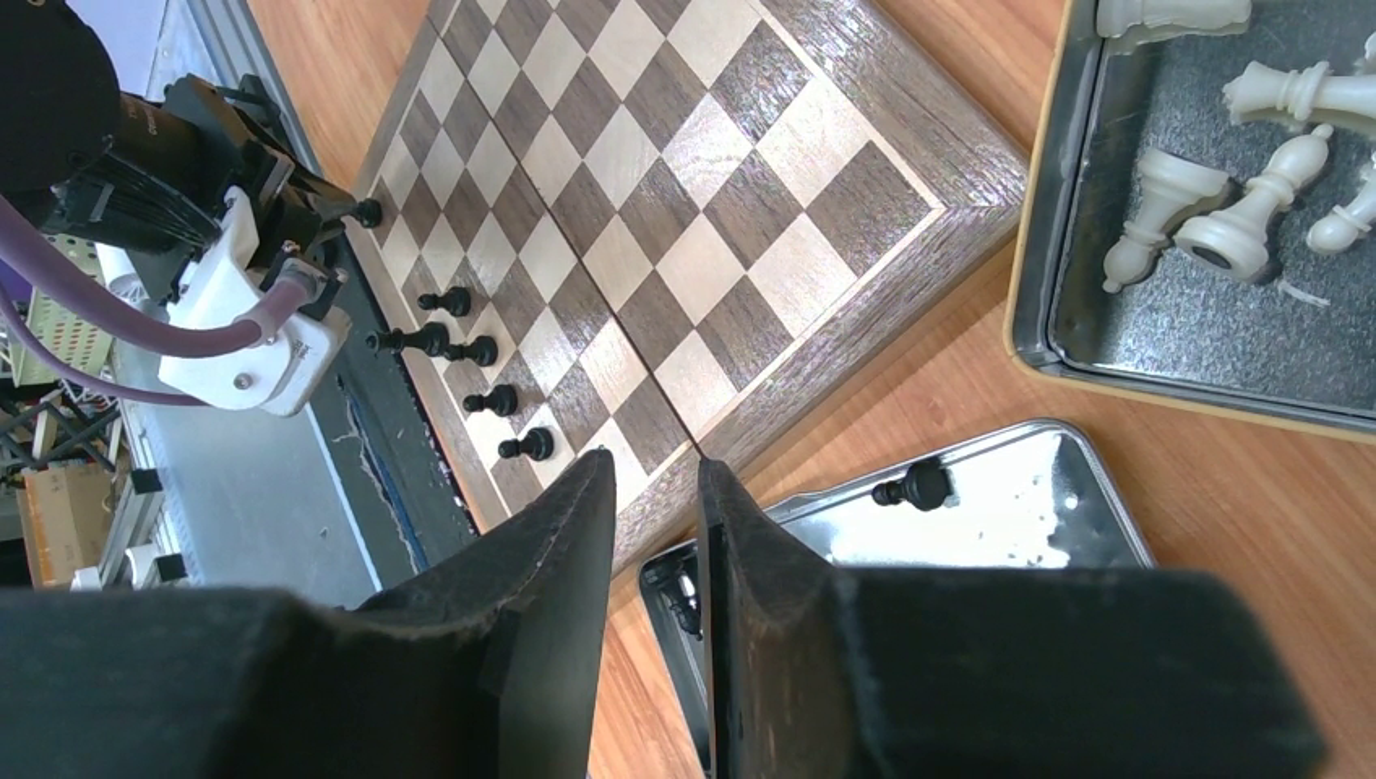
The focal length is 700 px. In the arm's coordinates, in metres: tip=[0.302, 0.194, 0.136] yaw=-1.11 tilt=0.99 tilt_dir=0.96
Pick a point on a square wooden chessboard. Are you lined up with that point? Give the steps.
Square wooden chessboard: at (705, 182)
Going straight down, the gripper lands at: (873, 420)
Gap right in the picture ~ -0.054 m
Gap up in the picture ~ 0.086 m
Picture right, in the arm's axes = (cos(yaw), sin(yaw)) = (cos(-1.11), sin(-1.11)) = (0.445, -0.896)
Picture up, in the arm's axes = (-sin(yaw), cos(yaw)) = (0.896, 0.445)
Move = gap right * picture right + gap up * picture up = -0.054 * (0.445, -0.896) + 0.086 * (0.896, 0.445) = (0.053, 0.087) m
Target = tip + move = (0.302, 0.194) + (0.053, 0.087) = (0.355, 0.281) m
Distance to move = sqrt(0.053**2 + 0.087**2) = 0.102 m
Lined up (within 0.02 m)? 0.102 >= 0.02, so no
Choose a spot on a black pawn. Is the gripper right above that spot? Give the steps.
Black pawn: at (537, 445)
Going straight down, the gripper lands at: (873, 420)
Gap right in the picture ~ -0.147 m
Gap up in the picture ~ -0.017 m
Picture right, in the arm's axes = (cos(yaw), sin(yaw)) = (cos(-1.11), sin(-1.11)) = (0.445, -0.896)
Picture up, in the arm's axes = (-sin(yaw), cos(yaw)) = (0.896, 0.445)
Move = gap right * picture right + gap up * picture up = -0.147 * (0.445, -0.896) + (-0.017) * (0.896, 0.445) = (-0.081, 0.124) m
Target = tip + move = (0.302, 0.194) + (-0.081, 0.124) = (0.221, 0.318) m
Distance to move = sqrt((-0.081)**2 + 0.124**2) = 0.148 m
Lined up (within 0.02 m)? 0.148 >= 0.02, so no
